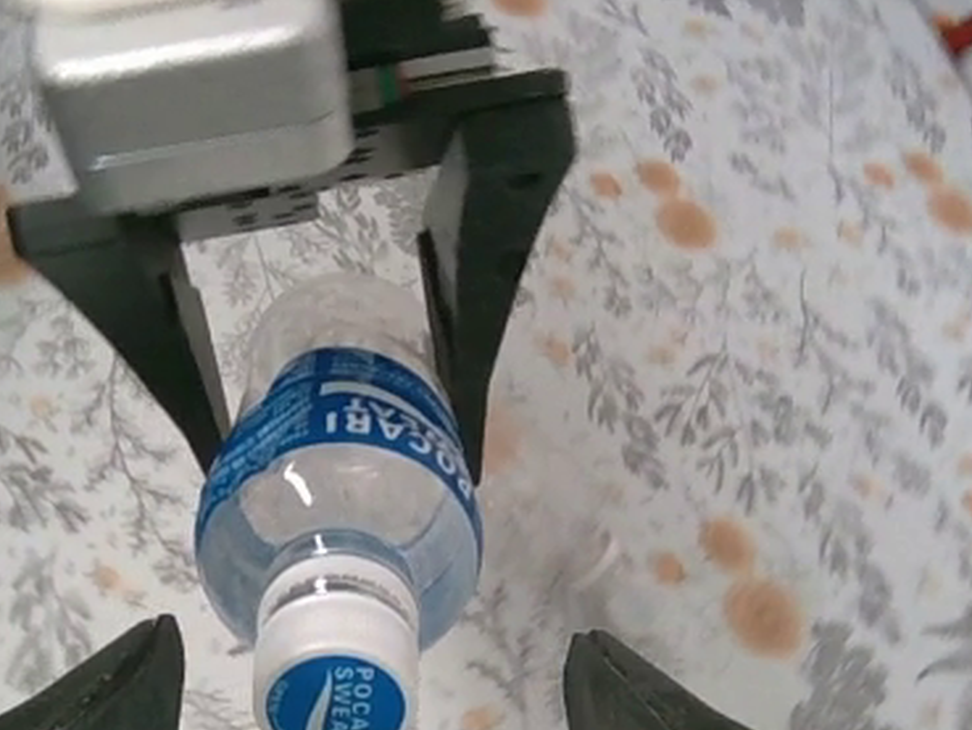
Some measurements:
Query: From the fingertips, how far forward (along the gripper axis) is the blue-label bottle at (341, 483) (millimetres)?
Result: Roughly 57 millimeters.
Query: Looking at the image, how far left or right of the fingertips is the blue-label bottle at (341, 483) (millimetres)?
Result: Left 7 millimeters.
